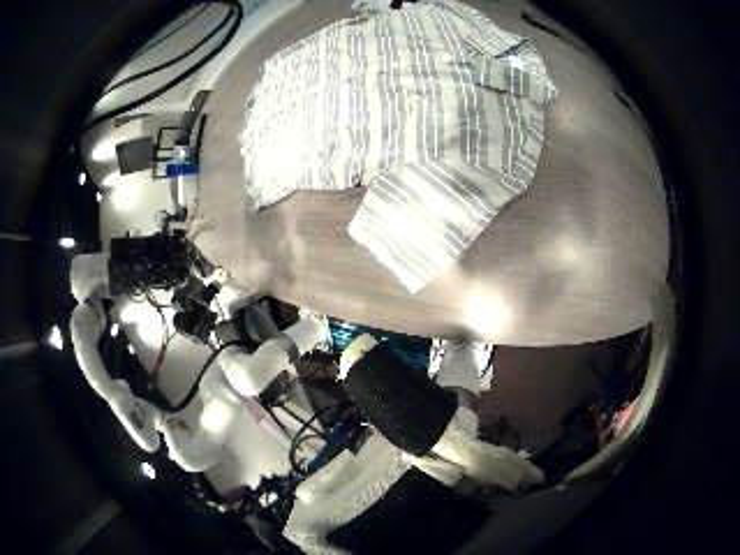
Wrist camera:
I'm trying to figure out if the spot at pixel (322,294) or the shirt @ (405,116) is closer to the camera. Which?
shirt @ (405,116)
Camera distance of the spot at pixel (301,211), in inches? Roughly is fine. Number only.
14
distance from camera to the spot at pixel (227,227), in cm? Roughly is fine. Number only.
57
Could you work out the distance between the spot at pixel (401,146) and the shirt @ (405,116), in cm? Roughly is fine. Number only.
5
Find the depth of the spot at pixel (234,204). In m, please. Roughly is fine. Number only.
0.50
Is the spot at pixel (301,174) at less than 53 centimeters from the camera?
yes
